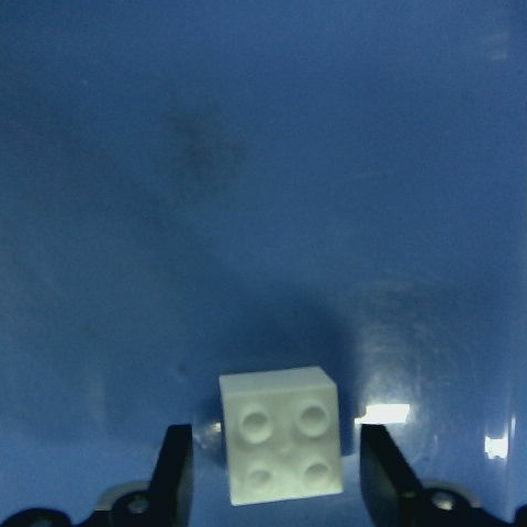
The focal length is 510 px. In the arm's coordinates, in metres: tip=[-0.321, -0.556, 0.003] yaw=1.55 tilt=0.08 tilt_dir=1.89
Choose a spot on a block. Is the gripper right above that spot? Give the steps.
Block: pixel (280, 414)
Spot straight below the gripper: (280, 447)
Gap right in the image ≈ -0.002 m
Gap up in the image ≈ 0.016 m
Image right, in the arm's axes = (cos(yaw), sin(yaw)) = (cos(1.55), sin(1.55)) = (0.021, 1.000)
Image up, in the arm's axes = (-sin(yaw), cos(yaw)) = (-1.000, 0.021)
Move = gap right × image right + gap up × image up = -0.002 × (0.021, 1.000) + 0.016 × (-1.000, 0.021) = (-0.016, -0.002) m
New position = tip + move = (-0.321, -0.556) + (-0.016, -0.002) = (-0.337, -0.558) m
Distance to move = √((-0.016)² + (-0.002)²) = 0.016 m
Lined up (within 0.02 m)? 0.016 < 0.02, so yes
